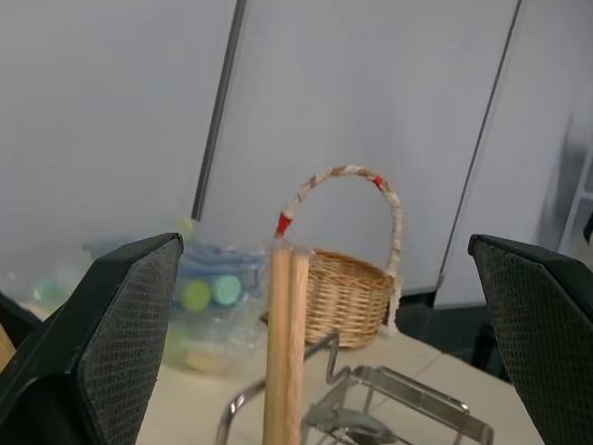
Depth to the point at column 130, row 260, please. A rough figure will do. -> Around 8 cm.
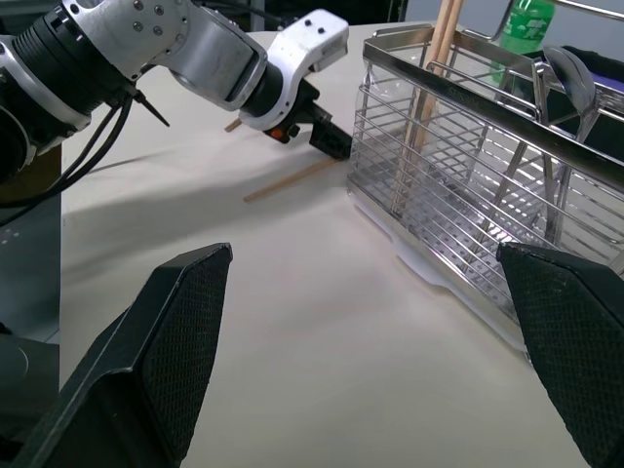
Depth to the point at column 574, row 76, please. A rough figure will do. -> Around 20 cm.
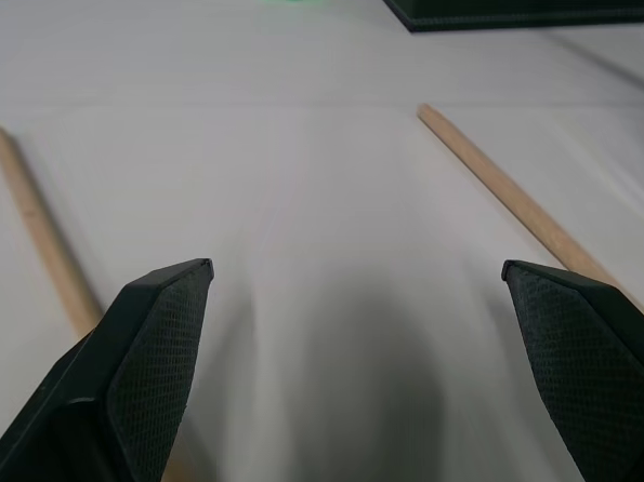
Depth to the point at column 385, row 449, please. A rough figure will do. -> Around 10 cm.
